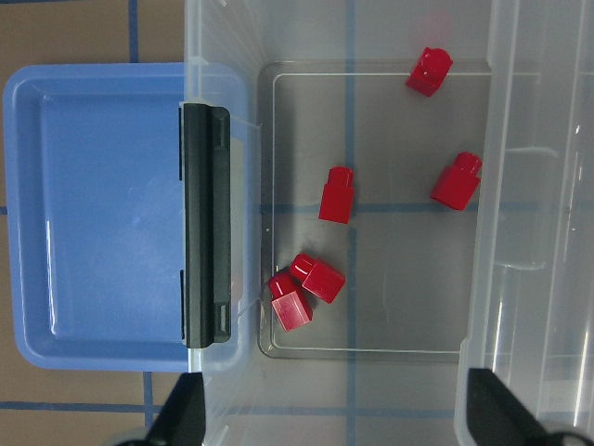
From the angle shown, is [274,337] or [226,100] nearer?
[226,100]

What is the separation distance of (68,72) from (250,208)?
239 millimetres

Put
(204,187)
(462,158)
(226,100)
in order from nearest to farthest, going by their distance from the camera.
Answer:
(204,187), (226,100), (462,158)

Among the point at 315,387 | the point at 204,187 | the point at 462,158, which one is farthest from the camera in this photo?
the point at 315,387

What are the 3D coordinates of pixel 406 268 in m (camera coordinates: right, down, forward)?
(0.115, 0.051, 0.490)

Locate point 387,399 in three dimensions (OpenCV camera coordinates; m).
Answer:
(0.098, 0.208, 0.512)

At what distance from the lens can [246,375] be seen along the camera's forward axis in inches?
19.58

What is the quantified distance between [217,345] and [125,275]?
21.2cm

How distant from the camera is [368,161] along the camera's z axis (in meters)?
0.477

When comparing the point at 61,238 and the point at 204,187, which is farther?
the point at 61,238

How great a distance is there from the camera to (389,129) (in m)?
0.471

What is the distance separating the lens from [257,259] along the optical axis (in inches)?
19.10

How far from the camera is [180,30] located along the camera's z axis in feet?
1.554

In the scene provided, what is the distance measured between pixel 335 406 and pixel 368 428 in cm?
4.8

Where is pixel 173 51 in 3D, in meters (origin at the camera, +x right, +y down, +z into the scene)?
(-0.145, -0.188, 0.476)

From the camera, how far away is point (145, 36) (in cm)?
47.6

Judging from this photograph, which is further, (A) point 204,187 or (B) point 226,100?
(B) point 226,100

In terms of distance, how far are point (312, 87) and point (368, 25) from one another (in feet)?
0.283

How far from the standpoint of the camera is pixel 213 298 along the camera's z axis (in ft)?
1.075

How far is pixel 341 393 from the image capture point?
51.4 cm

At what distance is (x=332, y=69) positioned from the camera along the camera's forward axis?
0.466 meters

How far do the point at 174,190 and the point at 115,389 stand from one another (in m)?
0.260

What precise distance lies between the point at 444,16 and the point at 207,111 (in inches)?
11.39
